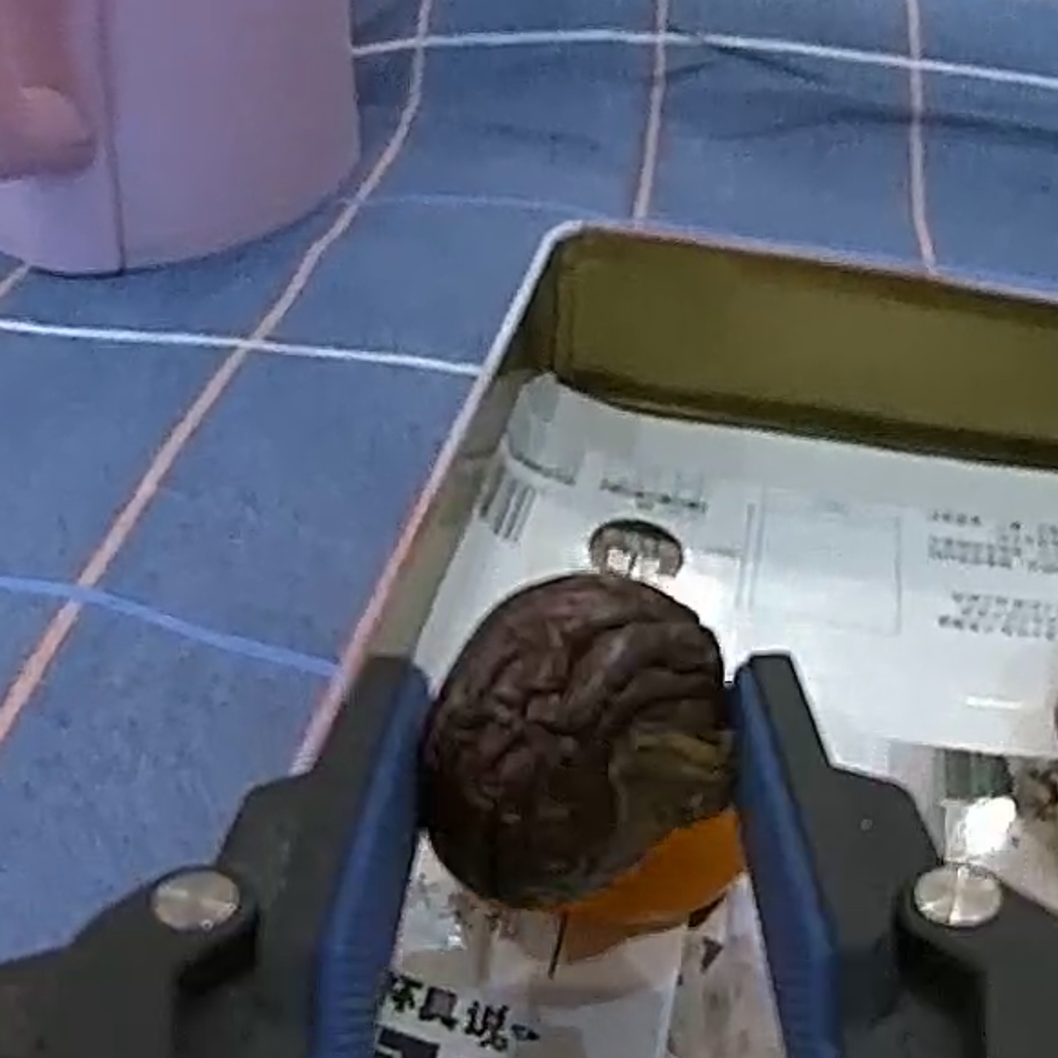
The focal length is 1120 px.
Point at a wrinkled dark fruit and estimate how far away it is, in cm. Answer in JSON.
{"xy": [583, 709], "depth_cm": 10.3}
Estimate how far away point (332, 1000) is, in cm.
7.0
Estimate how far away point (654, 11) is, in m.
0.376
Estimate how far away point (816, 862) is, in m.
0.082
